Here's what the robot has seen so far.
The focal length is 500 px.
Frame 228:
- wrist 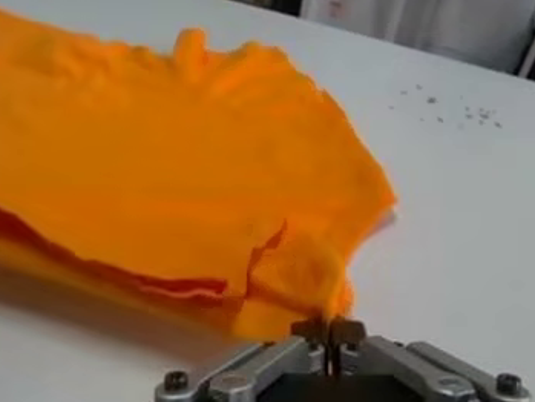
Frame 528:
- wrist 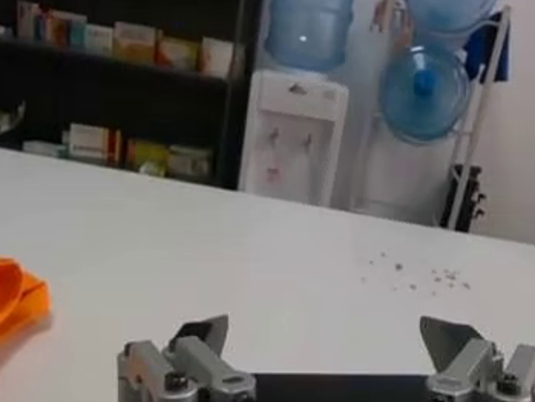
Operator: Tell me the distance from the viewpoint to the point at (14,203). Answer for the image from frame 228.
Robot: 27.8 centimeters
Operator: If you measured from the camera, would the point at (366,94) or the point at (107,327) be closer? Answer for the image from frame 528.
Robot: the point at (107,327)
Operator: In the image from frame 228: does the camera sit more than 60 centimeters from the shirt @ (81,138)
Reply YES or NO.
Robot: NO
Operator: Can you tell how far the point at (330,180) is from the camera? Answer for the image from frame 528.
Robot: 159.9 centimeters
